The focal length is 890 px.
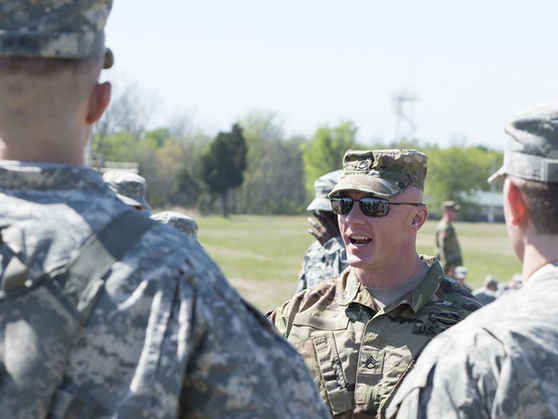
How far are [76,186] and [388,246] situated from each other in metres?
2.70

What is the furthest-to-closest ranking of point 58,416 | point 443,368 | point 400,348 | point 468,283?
point 468,283, point 400,348, point 443,368, point 58,416

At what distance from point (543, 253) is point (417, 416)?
1.93ft

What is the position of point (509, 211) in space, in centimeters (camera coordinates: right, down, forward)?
(67, 0, 259)

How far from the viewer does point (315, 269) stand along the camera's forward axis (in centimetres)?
703

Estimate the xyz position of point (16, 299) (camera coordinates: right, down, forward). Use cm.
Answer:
(-60, 20, 201)

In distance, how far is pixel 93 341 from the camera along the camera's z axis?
200 centimetres

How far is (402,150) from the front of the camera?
4.72m

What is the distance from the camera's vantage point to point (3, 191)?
7.00ft

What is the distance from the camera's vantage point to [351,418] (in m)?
4.21

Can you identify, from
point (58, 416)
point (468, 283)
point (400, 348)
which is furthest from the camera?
point (468, 283)

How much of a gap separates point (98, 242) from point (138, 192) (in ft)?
15.0

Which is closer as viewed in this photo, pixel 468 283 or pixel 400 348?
pixel 400 348

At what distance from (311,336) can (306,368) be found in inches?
89.8

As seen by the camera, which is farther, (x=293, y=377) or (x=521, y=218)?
(x=521, y=218)

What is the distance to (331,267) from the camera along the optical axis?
6.87 meters

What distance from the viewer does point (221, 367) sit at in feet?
6.70

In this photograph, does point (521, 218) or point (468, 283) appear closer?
point (521, 218)

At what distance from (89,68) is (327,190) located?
16.7ft

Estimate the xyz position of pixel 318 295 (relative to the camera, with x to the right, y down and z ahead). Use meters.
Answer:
(0.21, 0.46, 4.72)

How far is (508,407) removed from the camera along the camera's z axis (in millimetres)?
2384

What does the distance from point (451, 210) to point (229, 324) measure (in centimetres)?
1824

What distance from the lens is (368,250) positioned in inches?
182
